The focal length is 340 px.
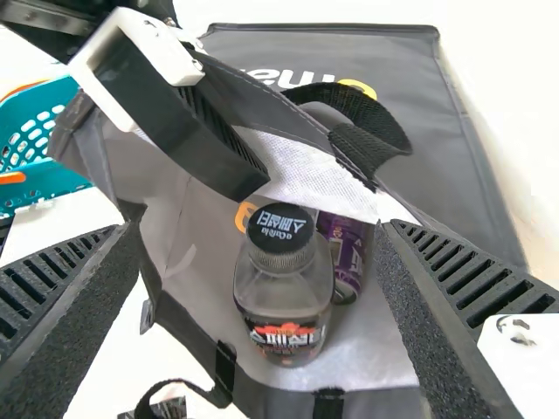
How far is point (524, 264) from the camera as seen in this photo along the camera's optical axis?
1.077 feet

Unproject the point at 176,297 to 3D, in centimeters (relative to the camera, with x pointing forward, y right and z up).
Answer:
(24.2, -7.3, -6.2)

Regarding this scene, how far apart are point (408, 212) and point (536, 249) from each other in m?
0.261

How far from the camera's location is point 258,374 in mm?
283

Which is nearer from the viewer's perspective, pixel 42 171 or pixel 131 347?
pixel 131 347

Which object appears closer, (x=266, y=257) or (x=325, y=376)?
(x=266, y=257)

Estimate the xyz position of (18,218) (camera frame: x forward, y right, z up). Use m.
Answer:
(0.462, -0.356, -0.013)

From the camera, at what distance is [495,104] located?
456 millimetres

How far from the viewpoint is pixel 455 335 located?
0.065 meters

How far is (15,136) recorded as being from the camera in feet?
1.977

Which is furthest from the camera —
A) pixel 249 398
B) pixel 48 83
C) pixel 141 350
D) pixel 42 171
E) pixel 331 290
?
pixel 48 83

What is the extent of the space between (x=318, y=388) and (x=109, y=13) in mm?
290

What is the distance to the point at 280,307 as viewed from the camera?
0.209 meters

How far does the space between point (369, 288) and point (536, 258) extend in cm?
16.9

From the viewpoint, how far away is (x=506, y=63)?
1.657 feet

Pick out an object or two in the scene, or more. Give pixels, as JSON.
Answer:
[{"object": "clear bottle", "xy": [283, 301]}]

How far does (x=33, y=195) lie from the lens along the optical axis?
1.523ft
